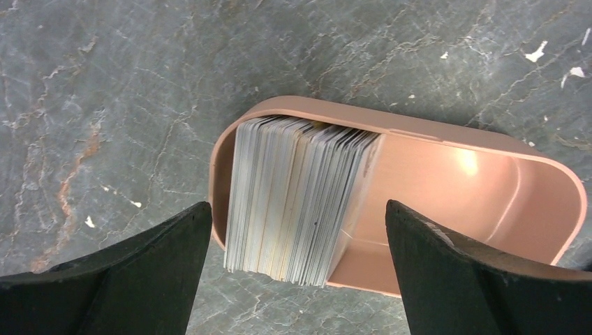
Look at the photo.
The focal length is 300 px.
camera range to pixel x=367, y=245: 21.1 centimetres.
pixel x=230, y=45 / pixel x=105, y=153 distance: 11.7 centimetres.
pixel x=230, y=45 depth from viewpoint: 16.9 centimetres.
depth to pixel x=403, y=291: 12.3 centimetres.
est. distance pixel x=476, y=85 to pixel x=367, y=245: 12.1 centimetres.
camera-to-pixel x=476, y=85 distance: 16.6 centimetres.
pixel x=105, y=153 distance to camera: 20.5 centimetres.
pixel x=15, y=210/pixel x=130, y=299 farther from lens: Pixel x=15, y=210.
